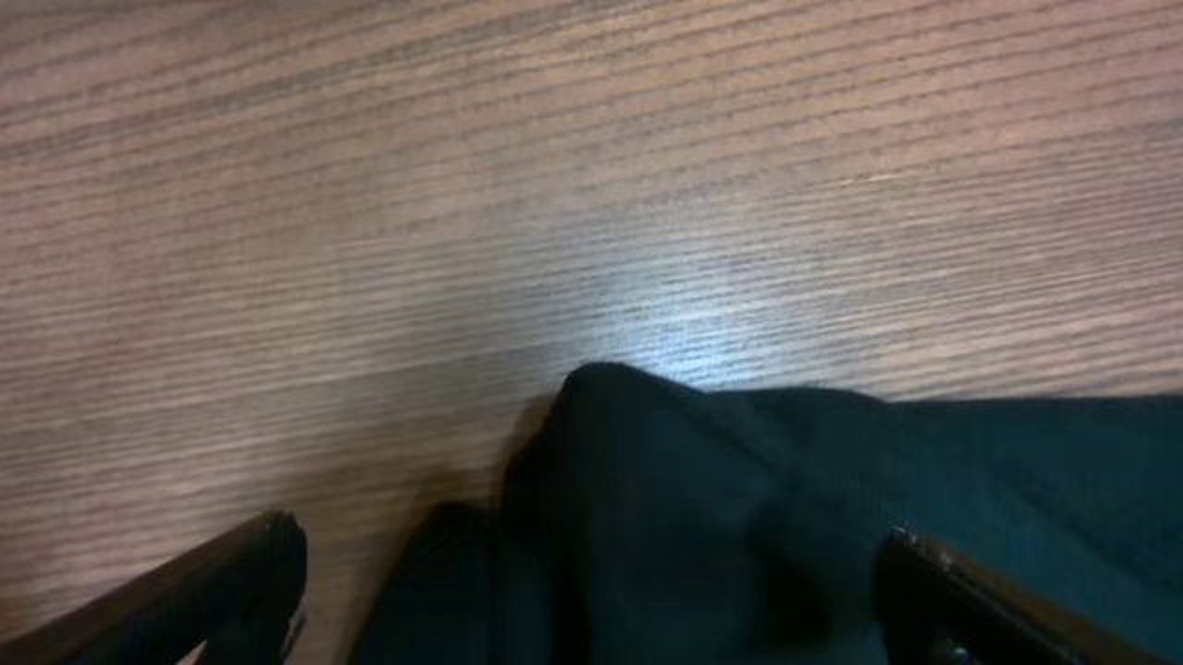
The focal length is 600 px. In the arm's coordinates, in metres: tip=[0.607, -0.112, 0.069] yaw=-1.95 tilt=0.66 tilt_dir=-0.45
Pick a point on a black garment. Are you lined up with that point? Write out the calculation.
Black garment: at (675, 544)
Spot straight below the gripper: (575, 509)
Gap right in the picture ≈ 0.027 m
Gap up in the picture ≈ -0.009 m
Picture right, in the arm's axes = (cos(yaw), sin(yaw)) = (cos(-1.95), sin(-1.95)) = (-0.370, -0.929)
Picture up, in the arm's axes = (-sin(yaw), cos(yaw)) = (0.929, -0.370)
Move = gap right × picture right + gap up × picture up = 0.027 × (-0.370, -0.929) + (-0.009) × (0.929, -0.370) = (-0.018, -0.022) m
New position = tip + move = (0.607, -0.112) + (-0.018, -0.022) = (0.589, -0.134) m
Length of the move = √((-0.018)² + (-0.022)²) = 0.028 m
Lined up (within 0.02 m)? 0.028 ≥ 0.02, so no
